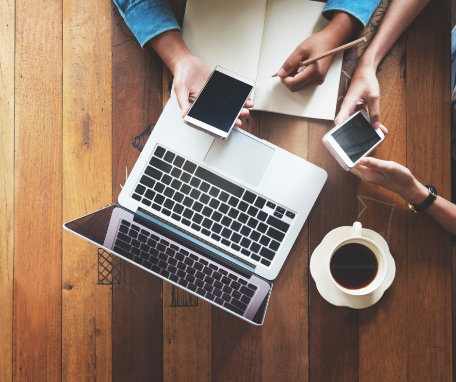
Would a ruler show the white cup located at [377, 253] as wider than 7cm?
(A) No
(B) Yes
B
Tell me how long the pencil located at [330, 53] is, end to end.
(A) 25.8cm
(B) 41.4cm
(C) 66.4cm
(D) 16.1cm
D
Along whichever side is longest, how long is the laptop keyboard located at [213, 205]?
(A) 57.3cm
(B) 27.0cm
B
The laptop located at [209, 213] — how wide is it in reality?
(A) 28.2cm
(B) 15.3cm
A
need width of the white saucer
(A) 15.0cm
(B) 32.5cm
A
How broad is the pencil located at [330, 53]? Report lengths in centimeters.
0.7cm.
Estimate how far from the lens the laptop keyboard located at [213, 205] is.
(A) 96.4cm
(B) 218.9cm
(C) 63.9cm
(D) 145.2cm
C
